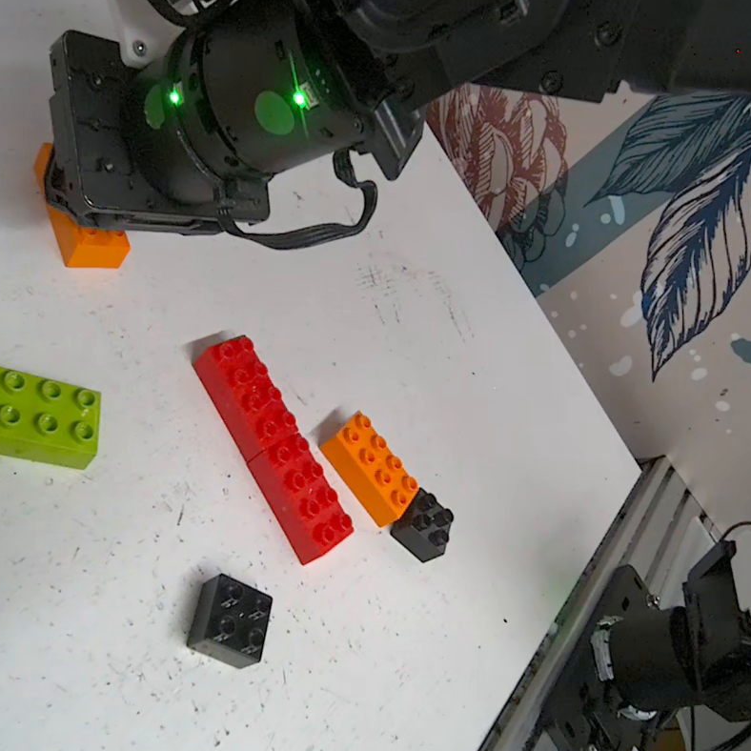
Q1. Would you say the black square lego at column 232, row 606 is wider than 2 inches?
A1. No.

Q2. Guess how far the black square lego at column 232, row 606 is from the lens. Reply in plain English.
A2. 12.1 inches from the camera.

